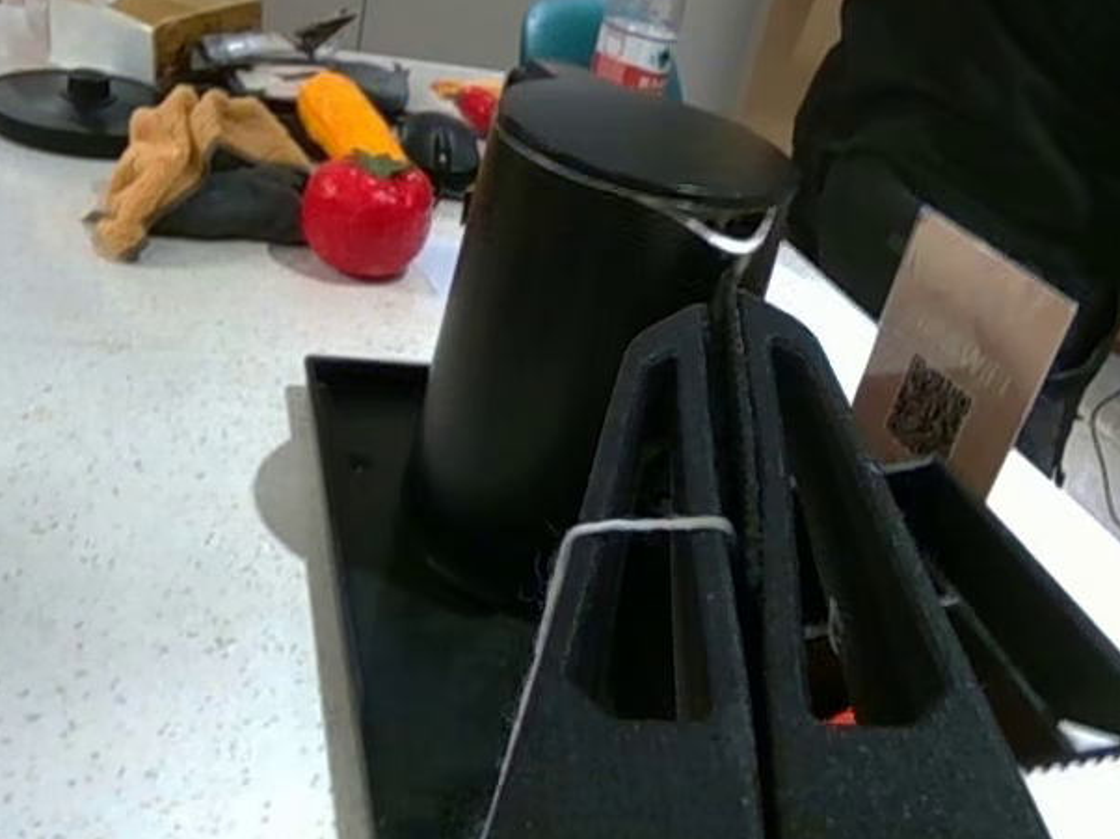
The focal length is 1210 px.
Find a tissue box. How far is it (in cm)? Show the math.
Position in the image: (125, 36)
Endpoints: (51, 45), (262, 20)
Size in the image = √((262 - 51)² + (45 - 20)²) = 212 px
True size ≈ 15.8 cm
Distance from the camera = focal length · true size / size in the image = 1210 · 15.8 / 212 = 90.2 cm
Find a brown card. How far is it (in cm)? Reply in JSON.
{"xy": [977, 320], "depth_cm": 50.8}
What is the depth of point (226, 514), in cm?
48.7
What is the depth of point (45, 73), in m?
0.85
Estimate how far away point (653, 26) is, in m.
0.95
